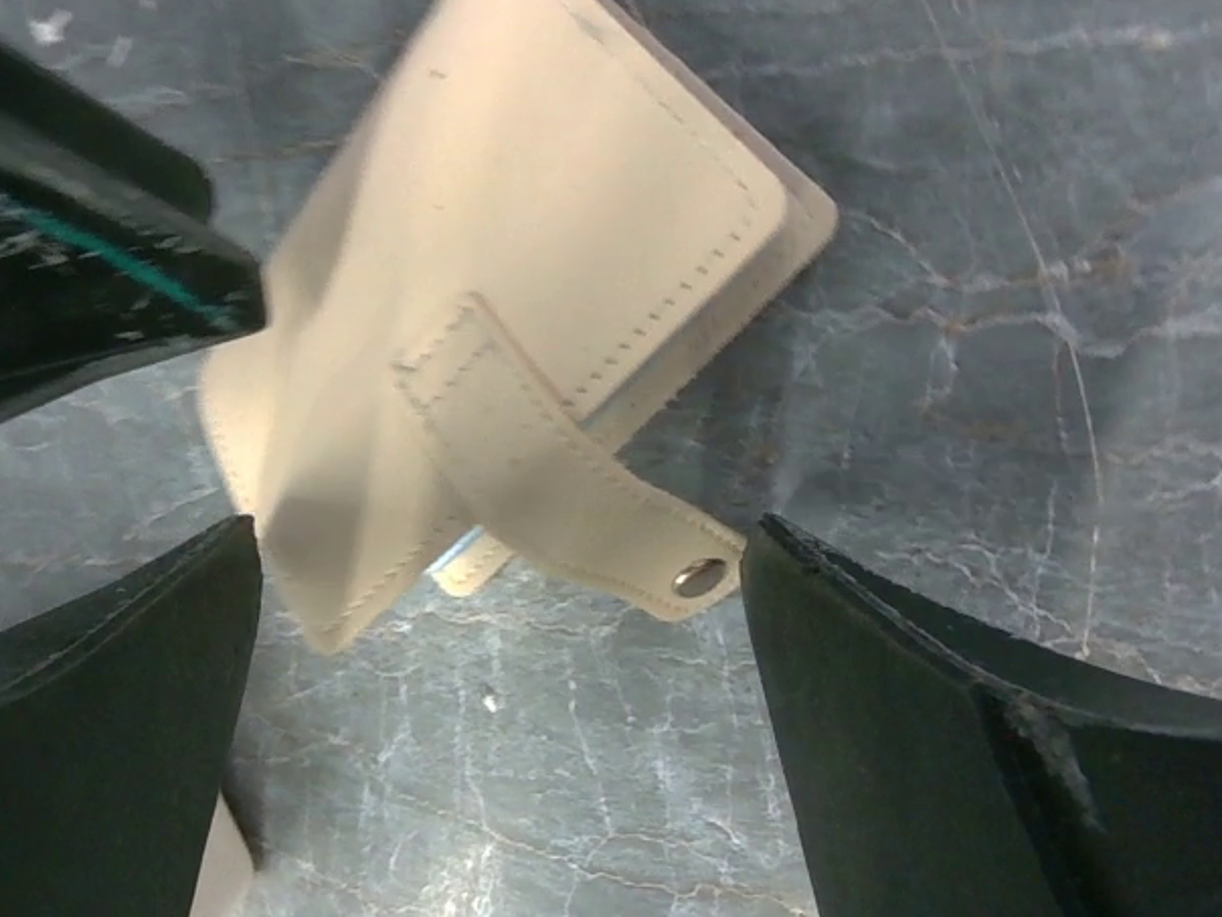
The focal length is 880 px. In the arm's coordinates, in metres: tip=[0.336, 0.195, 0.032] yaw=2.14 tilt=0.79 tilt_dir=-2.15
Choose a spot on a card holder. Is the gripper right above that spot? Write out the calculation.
Card holder: pixel (559, 223)
Going straight down, the gripper lands at: (500, 532)
Offset right in the picture ~ 0.014 m
Offset up in the picture ~ 0.050 m
Picture right, in the arm's axes = (cos(yaw), sin(yaw)) = (cos(2.14), sin(2.14)) = (-0.539, 0.842)
Picture up, in the arm's axes = (-sin(yaw), cos(yaw)) = (-0.842, -0.539)
Move = offset right * picture right + offset up * picture up = 0.014 * (-0.539, 0.842) + 0.050 * (-0.842, -0.539) = (-0.050, -0.015) m
New position = tip + move = (0.336, 0.195) + (-0.050, -0.015) = (0.286, 0.180) m
Length of the move = sqrt((-0.050)**2 + (-0.015)**2) = 0.052 m
Lined up (within 0.02 m)? 0.052 >= 0.02, so no
